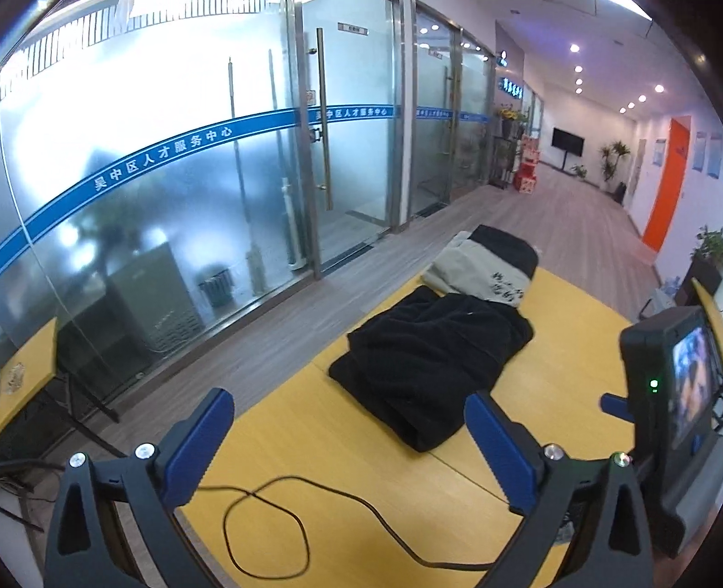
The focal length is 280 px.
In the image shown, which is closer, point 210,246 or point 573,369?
point 573,369

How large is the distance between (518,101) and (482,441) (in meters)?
5.692

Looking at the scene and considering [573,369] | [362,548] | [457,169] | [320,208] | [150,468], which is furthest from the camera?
[457,169]

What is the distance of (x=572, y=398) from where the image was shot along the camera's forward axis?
0.474m

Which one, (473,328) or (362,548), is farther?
(473,328)

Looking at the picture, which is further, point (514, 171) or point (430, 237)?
point (514, 171)

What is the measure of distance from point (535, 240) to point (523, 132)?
2.550m

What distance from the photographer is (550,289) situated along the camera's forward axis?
76.7 cm

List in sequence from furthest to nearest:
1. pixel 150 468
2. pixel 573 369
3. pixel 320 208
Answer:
1. pixel 320 208
2. pixel 573 369
3. pixel 150 468

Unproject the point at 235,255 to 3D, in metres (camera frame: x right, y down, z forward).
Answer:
(-0.752, -0.240, 1.559)

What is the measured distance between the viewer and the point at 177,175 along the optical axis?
41.28 inches

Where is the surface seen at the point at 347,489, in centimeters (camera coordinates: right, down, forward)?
(-2.1, 31.3, 37.6)

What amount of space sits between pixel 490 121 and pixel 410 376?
4238mm

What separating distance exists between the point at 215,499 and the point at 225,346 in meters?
1.354

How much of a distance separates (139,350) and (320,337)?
111.3cm

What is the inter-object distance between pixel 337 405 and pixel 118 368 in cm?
150.8

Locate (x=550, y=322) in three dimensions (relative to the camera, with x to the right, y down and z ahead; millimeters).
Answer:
(528, 71, 655)

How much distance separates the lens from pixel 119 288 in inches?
40.60

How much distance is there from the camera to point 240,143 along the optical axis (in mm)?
1224

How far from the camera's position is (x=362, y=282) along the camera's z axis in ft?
6.682

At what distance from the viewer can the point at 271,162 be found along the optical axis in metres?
1.436

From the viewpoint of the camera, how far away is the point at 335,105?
1500 millimetres

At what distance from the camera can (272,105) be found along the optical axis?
122.1cm
